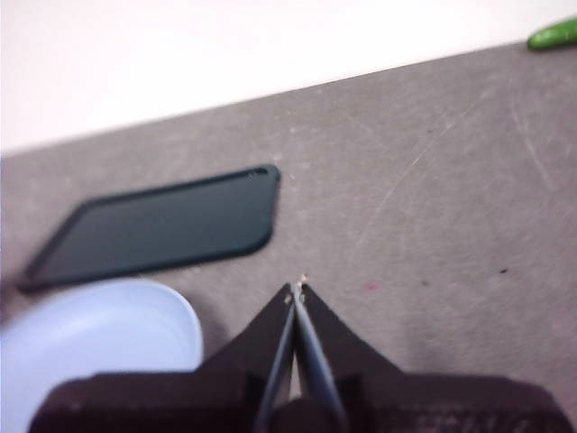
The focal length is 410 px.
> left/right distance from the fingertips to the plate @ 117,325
14 cm to the left
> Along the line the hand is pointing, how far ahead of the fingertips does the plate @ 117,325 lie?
17 cm
